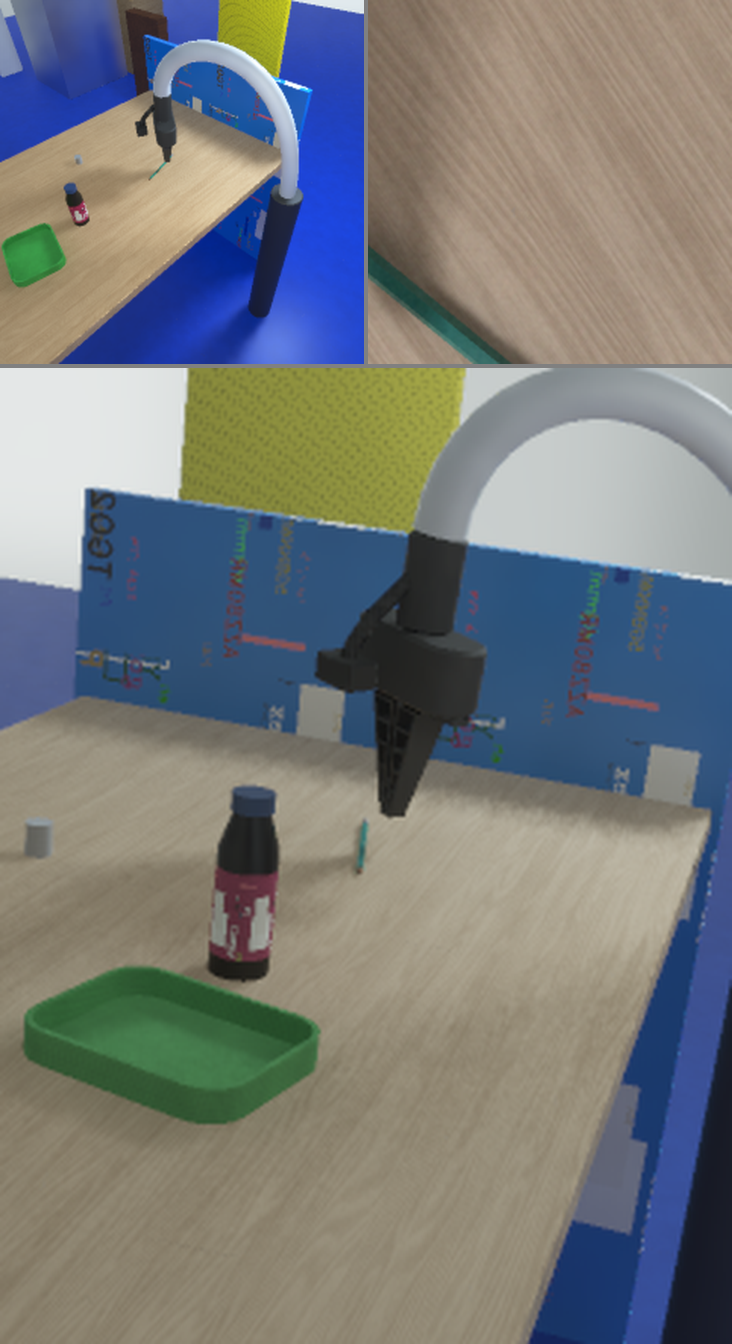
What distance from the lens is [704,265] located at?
16.5 cm

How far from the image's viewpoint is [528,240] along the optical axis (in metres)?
0.152

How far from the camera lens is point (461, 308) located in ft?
0.484

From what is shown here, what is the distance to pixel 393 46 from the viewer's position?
5.62 inches

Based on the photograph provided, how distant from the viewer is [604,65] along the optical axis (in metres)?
0.158
